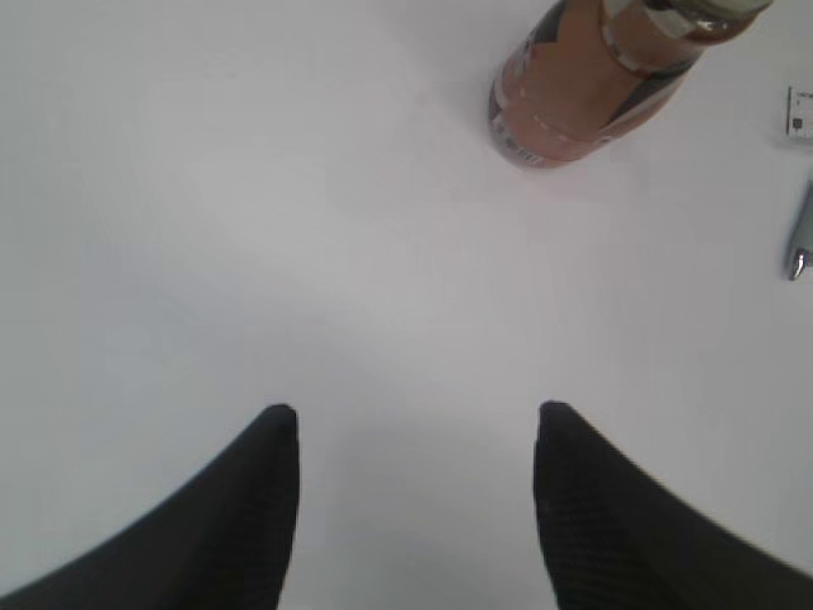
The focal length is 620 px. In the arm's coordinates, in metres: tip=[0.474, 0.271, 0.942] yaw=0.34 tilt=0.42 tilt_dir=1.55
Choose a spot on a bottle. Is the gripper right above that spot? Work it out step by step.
Bottle: at (600, 64)
Where the gripper would land: (356, 360)
Gap right in the picture ≈ 0.072 m
Gap up in the picture ≈ 0.106 m
Picture right, in the arm's axes = (cos(yaw), sin(yaw)) = (cos(0.34), sin(0.34)) = (0.943, 0.333)
Picture up, in the arm's axes = (-sin(yaw), cos(yaw)) = (-0.333, 0.943)
Move = gap right × picture right + gap up × picture up = 0.072 × (0.943, 0.333) + 0.106 × (-0.333, 0.943) = (0.033, 0.124) m
New position = tip + move = (0.474, 0.271) + (0.033, 0.124) = (0.507, 0.395) m
Length of the move = √(0.033² + 0.124²) = 0.128 m
Lined up (within 0.02 m)? 0.128 ≥ 0.02, so no
